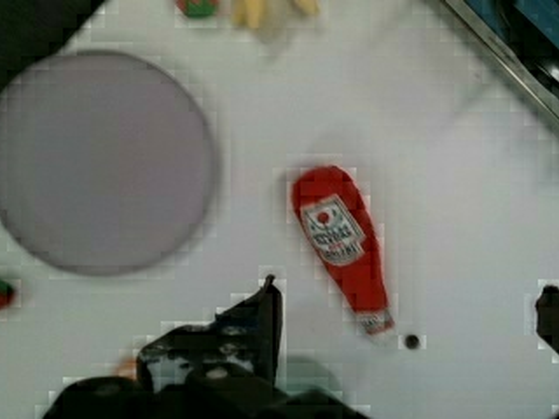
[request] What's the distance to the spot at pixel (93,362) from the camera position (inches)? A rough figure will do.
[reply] ~23 inches
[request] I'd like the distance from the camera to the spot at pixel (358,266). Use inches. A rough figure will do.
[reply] ~21 inches
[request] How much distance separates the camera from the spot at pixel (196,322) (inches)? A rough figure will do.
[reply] ~23 inches
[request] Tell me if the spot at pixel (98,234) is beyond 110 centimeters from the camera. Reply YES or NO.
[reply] NO
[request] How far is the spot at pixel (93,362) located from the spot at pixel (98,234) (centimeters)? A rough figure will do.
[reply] ~14 centimeters
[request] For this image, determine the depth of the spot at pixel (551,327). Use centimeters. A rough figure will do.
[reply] ~15 centimeters
